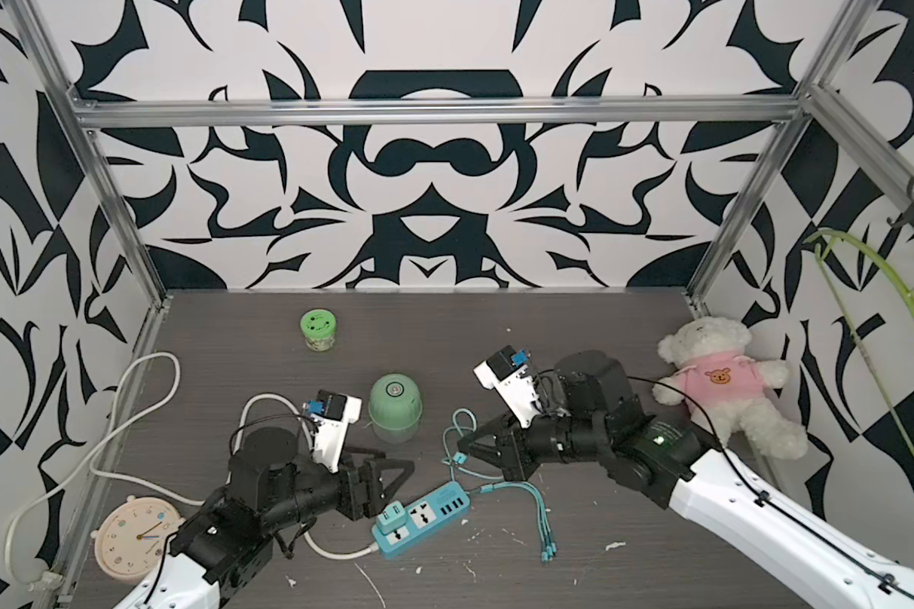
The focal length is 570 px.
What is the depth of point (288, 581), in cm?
85.0
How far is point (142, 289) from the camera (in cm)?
121.5
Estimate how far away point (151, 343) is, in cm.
118.2
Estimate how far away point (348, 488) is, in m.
0.648
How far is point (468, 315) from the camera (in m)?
1.247
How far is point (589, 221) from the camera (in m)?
1.144
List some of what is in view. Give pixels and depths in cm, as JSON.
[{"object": "green cordless meat grinder", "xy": [396, 406], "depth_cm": 92.4}, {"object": "teal power strip", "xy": [441, 505], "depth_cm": 89.4}, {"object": "small green lid jar", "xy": [317, 325], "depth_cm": 109.8}]
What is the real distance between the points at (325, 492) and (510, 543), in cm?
37.2
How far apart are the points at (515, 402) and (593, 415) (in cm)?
9.5
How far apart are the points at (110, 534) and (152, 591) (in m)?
0.422
